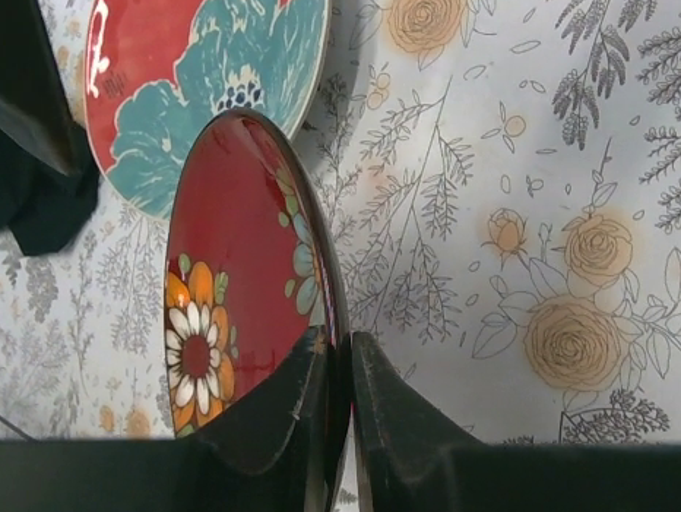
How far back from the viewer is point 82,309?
1.484 ft

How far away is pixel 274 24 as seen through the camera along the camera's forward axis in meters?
0.324

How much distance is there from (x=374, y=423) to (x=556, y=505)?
5.5 cm

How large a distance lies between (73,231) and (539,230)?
359 mm

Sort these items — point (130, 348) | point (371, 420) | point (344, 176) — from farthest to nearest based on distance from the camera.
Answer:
point (130, 348), point (344, 176), point (371, 420)

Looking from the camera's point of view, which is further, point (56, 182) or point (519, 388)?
point (56, 182)

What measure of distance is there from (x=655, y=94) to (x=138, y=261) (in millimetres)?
334

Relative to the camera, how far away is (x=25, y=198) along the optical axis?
46.8 cm

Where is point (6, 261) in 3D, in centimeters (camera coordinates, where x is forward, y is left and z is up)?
(52.8, 30.9, -0.5)

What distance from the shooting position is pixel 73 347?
459 mm

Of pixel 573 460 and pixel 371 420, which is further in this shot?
pixel 371 420

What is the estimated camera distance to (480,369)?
0.856ft

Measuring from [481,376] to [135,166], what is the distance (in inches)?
10.26

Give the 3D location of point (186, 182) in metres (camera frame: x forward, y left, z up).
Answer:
(0.221, 0.059, 0.028)

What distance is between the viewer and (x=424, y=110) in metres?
0.280

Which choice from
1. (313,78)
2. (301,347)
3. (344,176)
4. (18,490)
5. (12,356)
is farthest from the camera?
(12,356)

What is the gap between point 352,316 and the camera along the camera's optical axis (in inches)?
11.91

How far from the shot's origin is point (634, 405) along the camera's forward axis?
223mm

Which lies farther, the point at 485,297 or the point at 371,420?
the point at 485,297

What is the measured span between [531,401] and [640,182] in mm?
101

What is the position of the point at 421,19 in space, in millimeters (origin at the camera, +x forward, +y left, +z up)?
(282, -40, 115)

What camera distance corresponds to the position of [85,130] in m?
0.429

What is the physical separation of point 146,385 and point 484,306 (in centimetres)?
25.7
